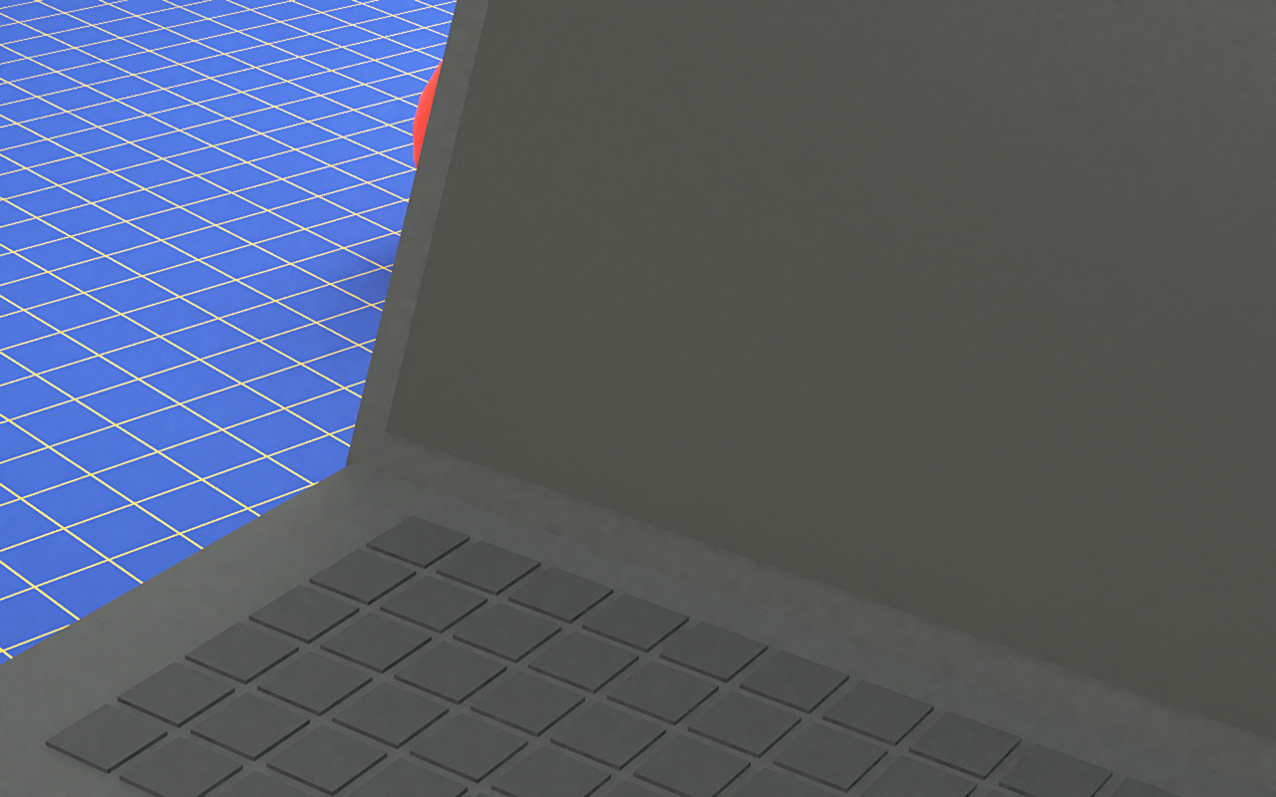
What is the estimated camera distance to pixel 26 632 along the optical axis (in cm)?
52.8

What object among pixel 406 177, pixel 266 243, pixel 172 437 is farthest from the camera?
pixel 406 177

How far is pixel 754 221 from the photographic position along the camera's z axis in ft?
1.726

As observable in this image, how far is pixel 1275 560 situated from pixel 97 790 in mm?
223

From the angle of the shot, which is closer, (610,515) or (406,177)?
(610,515)

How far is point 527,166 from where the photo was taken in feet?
1.820

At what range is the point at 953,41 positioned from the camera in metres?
0.504

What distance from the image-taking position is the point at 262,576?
52.9cm

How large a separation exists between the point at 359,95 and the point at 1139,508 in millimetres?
428

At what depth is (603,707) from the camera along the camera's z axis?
1.592ft

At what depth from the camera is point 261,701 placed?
1.586 feet

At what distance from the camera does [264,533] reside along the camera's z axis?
54.5 centimetres

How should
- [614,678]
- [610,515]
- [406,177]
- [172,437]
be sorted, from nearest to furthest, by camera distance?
[614,678]
[610,515]
[172,437]
[406,177]

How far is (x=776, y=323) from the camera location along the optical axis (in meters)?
0.523

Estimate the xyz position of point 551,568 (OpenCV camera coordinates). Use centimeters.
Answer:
(-1.8, 3.6, 53.4)

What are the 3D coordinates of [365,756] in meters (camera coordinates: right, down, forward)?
(-0.051, 0.067, 0.468)

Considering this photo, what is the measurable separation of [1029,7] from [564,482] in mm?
144

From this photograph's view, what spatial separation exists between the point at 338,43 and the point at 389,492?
36.6 cm

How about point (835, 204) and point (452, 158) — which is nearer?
point (835, 204)

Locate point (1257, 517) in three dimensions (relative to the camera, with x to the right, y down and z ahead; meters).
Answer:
(0.117, 0.023, 0.471)

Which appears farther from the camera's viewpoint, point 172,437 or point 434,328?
point 172,437

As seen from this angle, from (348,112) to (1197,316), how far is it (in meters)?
0.414

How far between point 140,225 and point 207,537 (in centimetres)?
19.2
